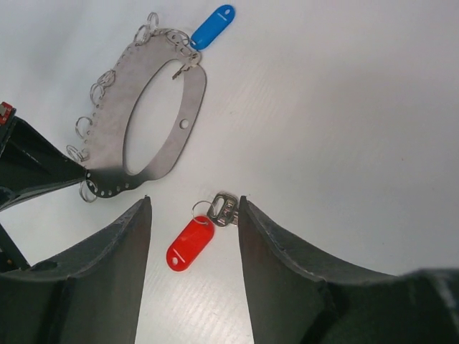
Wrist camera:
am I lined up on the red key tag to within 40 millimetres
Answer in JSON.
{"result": false}
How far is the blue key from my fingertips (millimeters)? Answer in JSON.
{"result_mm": 194}
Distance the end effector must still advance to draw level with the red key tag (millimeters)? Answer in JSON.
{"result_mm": 29}
